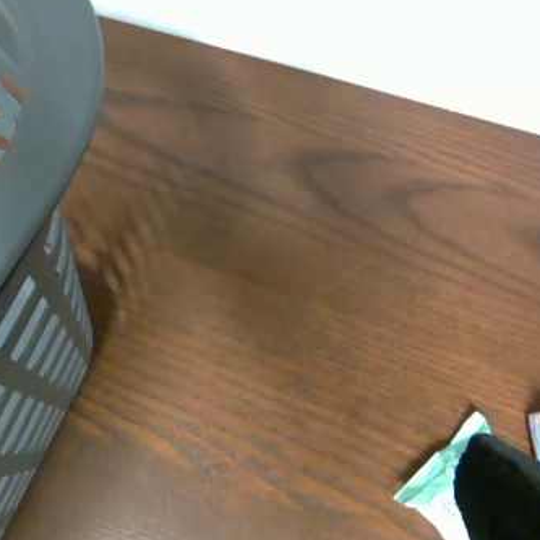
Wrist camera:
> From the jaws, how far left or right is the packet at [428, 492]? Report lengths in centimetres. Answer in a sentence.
To line the gripper up with the packet at [428, 492], it needs to move 15.4 cm to the right.
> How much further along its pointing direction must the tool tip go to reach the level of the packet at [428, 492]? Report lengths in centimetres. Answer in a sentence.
The forward offset of the packet at [428, 492] from the gripper's fingertips along the approach axis is 18.3 cm.
